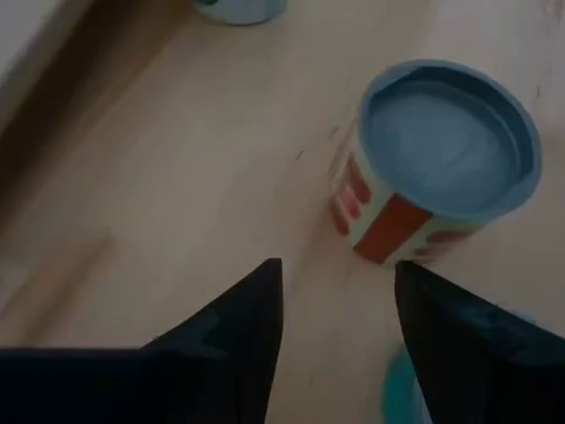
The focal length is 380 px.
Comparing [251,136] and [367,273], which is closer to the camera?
[367,273]

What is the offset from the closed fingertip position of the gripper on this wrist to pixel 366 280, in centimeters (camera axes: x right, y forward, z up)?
(1.8, 5.4, -1.0)

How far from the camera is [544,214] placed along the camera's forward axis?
180mm

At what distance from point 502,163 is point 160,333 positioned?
140 millimetres

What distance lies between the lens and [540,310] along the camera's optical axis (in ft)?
0.526

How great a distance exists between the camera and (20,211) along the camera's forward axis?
166 millimetres

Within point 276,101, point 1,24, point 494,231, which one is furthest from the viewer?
point 276,101

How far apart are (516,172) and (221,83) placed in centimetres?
14.5

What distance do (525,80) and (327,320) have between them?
0.188m

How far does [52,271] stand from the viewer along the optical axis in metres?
0.156

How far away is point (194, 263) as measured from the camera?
161mm

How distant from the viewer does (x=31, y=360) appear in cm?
3.6

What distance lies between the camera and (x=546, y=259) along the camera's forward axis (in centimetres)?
17.0

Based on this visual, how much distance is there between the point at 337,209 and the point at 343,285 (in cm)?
3.3

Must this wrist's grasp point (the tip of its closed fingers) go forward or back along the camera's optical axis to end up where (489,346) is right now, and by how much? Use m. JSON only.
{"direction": "back", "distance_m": 0.048}

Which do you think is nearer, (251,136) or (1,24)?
(1,24)

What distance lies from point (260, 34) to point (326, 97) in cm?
5.5

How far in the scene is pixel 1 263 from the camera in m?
0.157

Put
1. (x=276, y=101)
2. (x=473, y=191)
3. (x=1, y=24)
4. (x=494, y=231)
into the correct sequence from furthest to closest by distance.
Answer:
(x=276, y=101) > (x=494, y=231) > (x=1, y=24) > (x=473, y=191)

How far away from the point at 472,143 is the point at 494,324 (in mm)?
82

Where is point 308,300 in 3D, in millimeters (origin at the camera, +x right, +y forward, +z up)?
(11, 157, -37)

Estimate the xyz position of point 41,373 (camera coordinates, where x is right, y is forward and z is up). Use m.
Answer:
(-0.022, 0.035, -0.015)

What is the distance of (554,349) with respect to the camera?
5.7cm

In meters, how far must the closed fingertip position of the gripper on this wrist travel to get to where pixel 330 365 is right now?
0.056

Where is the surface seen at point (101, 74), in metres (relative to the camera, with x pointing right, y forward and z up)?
(-0.090, 0.197, 0.069)

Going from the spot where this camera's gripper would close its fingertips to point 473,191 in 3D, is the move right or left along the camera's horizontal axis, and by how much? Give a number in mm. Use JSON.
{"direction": "right", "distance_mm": 44}

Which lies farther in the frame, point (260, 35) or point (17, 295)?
point (260, 35)
